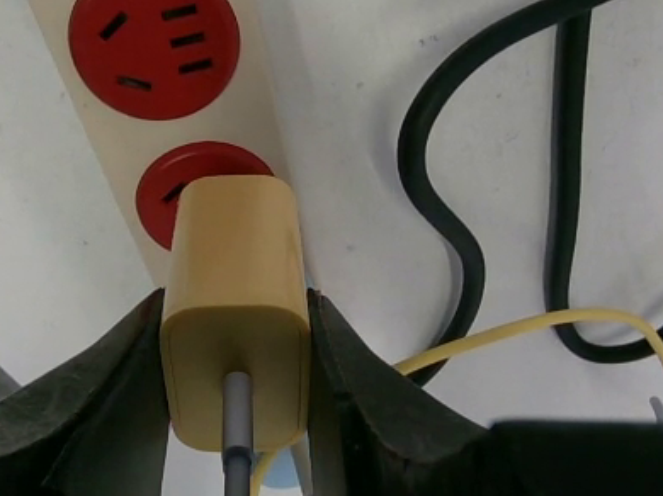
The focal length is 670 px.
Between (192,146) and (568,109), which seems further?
(568,109)

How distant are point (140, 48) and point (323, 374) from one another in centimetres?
8.3

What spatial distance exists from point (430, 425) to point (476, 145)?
0.15 metres

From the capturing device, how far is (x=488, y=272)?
24.8cm

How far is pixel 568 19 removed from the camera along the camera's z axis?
0.601 ft

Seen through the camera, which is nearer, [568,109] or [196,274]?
[196,274]

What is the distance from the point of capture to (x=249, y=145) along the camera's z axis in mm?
162

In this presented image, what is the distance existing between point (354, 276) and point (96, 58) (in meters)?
0.12

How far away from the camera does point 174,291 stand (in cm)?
12.1

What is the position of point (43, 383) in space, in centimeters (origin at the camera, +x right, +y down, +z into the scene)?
(-4.0, 1.9, 8.9)

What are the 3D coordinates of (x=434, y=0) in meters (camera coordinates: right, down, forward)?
(0.027, -0.065, 0.177)

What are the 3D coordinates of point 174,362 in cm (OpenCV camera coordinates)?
(-2.4, 1.7, 10.0)

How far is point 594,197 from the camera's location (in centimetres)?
23.2

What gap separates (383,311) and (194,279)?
139 millimetres

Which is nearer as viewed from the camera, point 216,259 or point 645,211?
point 216,259

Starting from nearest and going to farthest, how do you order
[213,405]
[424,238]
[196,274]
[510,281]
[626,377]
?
[213,405] < [196,274] < [424,238] < [510,281] < [626,377]

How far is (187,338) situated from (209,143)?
0.06 m

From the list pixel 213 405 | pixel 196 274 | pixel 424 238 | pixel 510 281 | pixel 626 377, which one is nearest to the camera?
pixel 213 405

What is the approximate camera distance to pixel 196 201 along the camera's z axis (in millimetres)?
140

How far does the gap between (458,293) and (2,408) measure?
0.19 m

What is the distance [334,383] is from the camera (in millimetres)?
92

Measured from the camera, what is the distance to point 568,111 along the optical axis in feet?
0.66

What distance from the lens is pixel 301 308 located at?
0.12 m
